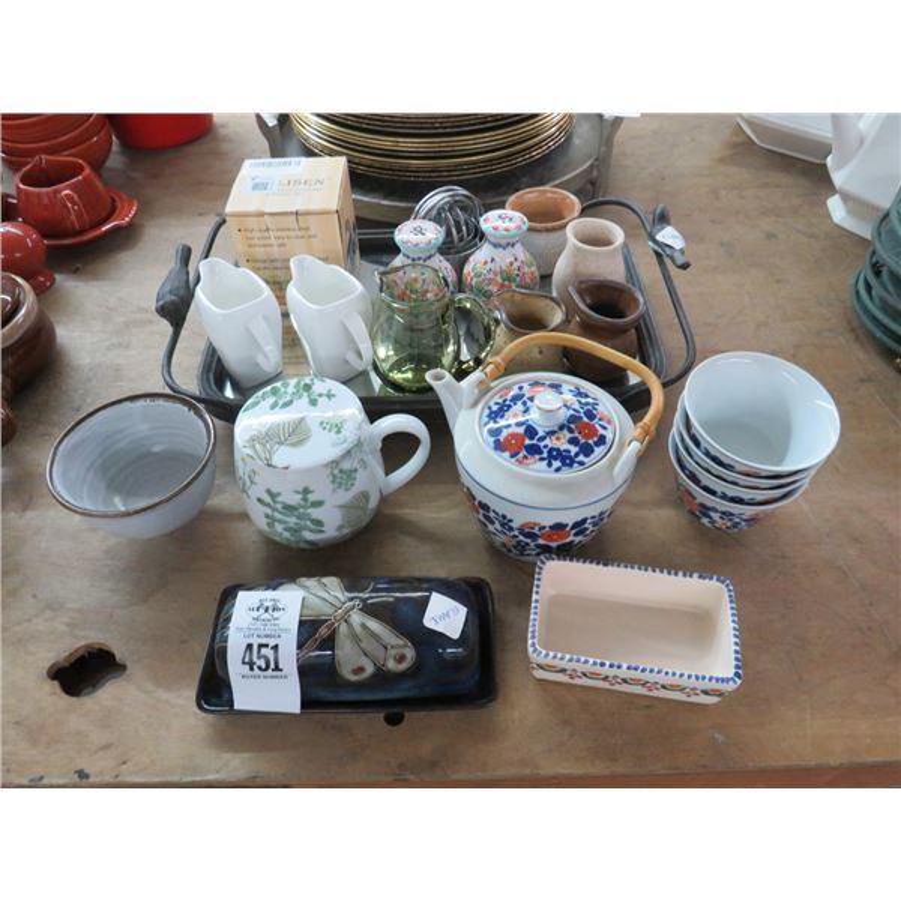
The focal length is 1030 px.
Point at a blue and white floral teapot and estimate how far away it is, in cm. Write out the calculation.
Location: (544, 446)
Edges: (523, 557), (565, 335)
Apparent span = √((565 - 523)² + (557 - 335)²) = 226 px
Actual span ≈ 15.2 cm
Depth = focal length · actual span / apparent span = 1030 · 15.2 / 226 = 69.3 cm
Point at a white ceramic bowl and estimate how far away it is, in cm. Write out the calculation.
Location: (634, 629)
Edges: (532, 610), (741, 649)
Apparent span = √((741 - 532)² + (649 - 610)²) = 213 px
Actual span ≈ 14.8 cm
Depth = focal length · actual span / apparent span = 1030 · 14.8 / 213 = 71.6 cm
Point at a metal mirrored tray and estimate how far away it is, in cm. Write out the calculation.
Location: (382, 392)
Edges: (165, 347), (684, 311)
Apparent span = √((684 - 165)² + (347 - 311)²) = 520 px
Actual span ≈ 42.5 cm
Depth = focal length · actual span / apparent span = 1030 · 42.5 / 520 = 84.2 cm
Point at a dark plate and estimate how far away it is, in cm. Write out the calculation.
Location: (389, 688)
Edges: (197, 685), (491, 649)
Apparent span = √((491 - 197)² + (685 - 649)²) = 296 px
Actual span ≈ 19.5 cm
Depth = focal length · actual span / apparent span = 1030 · 19.5 / 296 = 67.9 cm
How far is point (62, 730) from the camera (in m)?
0.70
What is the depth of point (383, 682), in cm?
67.3
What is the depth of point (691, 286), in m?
0.99
